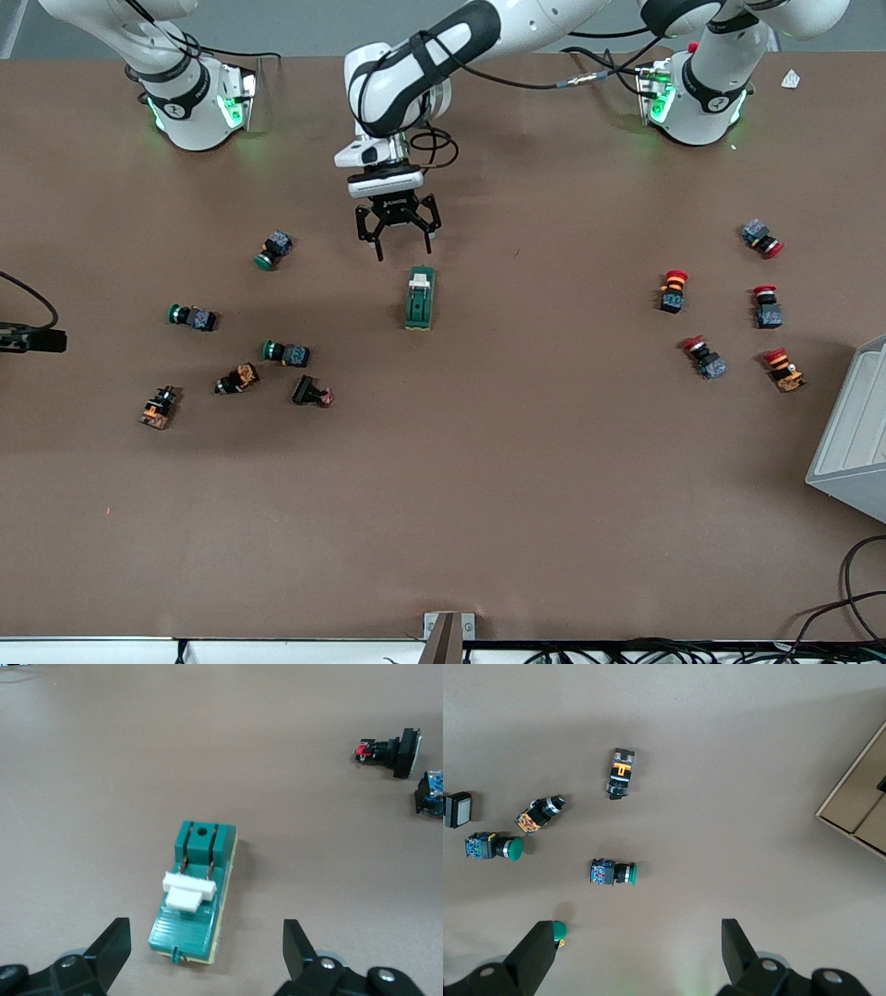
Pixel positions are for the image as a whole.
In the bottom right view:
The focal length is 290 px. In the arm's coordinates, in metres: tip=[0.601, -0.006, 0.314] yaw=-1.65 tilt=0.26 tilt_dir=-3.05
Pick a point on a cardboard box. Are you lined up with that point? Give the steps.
Cardboard box: at (861, 804)
Where the gripper would land: (638, 786)
Offset right in the picture: about 0.333 m
Offset up in the picture: about -0.020 m
Picture right, in the arm's axes = (cos(yaw), sin(yaw)) = (cos(-1.65), sin(-1.65)) = (-0.079, -0.997)
Picture up, in the arm's axes = (-sin(yaw), cos(yaw)) = (0.997, -0.079)
Move = offset right * picture right + offset up * picture up = 0.333 * (-0.079, -0.997) + (-0.020) * (0.997, -0.079) = (-0.046, -0.330) m
Goal = tip + move = (0.601, -0.006) + (-0.046, -0.330) = (0.555, -0.336) m
Distance to move = sqrt((-0.046)^2 + (-0.330)^2) = 0.333 m
Lined up (within 0.02 m)? 0.333 >= 0.02, so no
